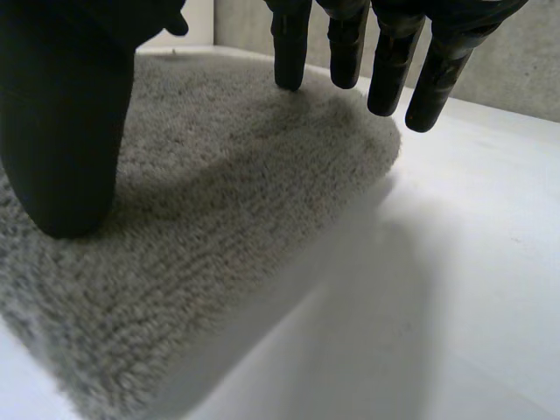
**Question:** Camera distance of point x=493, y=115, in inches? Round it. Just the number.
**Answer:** 19

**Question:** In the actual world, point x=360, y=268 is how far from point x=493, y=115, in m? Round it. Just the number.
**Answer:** 0.44

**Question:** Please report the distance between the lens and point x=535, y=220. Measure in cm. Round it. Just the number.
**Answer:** 22

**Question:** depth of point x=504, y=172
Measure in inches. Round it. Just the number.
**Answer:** 11

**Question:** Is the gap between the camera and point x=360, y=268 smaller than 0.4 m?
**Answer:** yep

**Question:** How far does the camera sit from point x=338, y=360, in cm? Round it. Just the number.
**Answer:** 13

